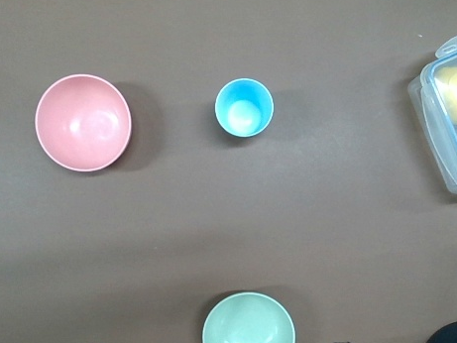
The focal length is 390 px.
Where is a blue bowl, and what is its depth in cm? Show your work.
Position in the image: (245, 107)
Endpoints: (215, 107), (273, 107)
Apparent size = 273 - 215 = 58 px
Physical size ≈ 8.2 cm
Depth = focal length * physical size / apparent size = 390 * 8.2 / 58 = 55.1 cm
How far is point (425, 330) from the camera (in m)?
0.604
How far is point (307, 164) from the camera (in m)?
0.587
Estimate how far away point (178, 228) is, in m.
0.595
